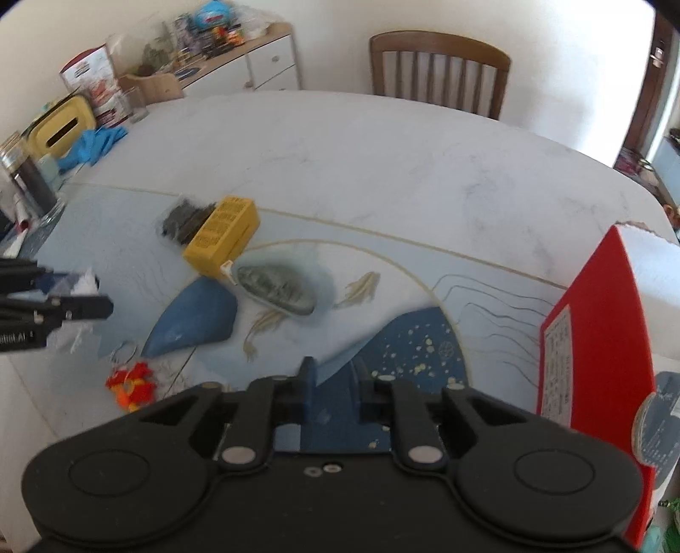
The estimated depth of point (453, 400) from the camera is 0.08 meters.
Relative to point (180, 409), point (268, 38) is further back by 0.75 meters.
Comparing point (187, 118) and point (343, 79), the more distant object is point (343, 79).
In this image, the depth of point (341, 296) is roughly 0.24 meters.
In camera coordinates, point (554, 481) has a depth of 0.04 meters.
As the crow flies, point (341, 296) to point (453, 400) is 0.16 meters.
